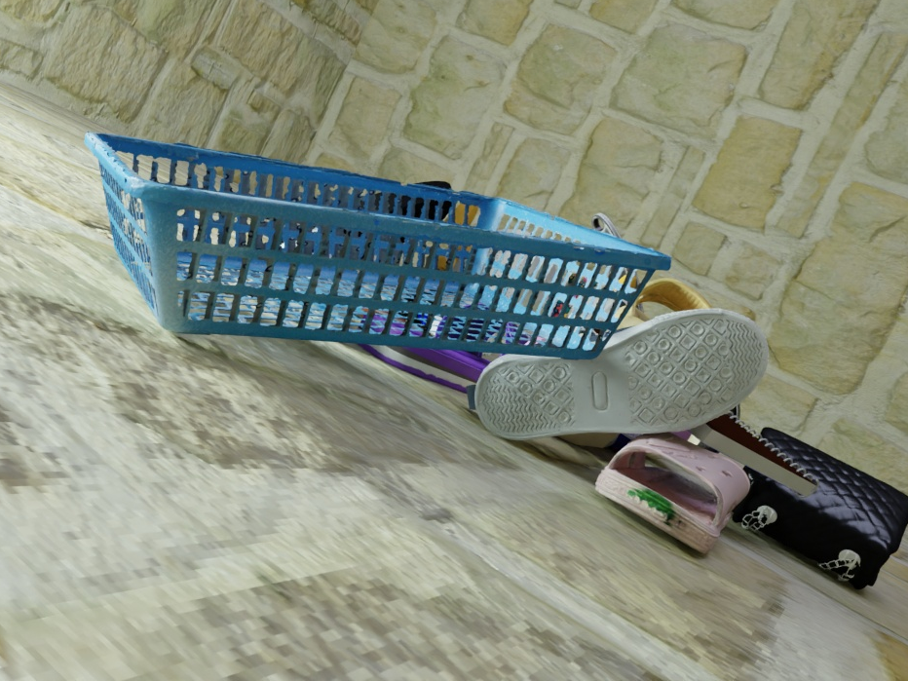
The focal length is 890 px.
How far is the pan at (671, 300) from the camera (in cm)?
119.1
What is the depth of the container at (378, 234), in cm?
63.9
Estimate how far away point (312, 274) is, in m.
0.812
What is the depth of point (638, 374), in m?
0.669
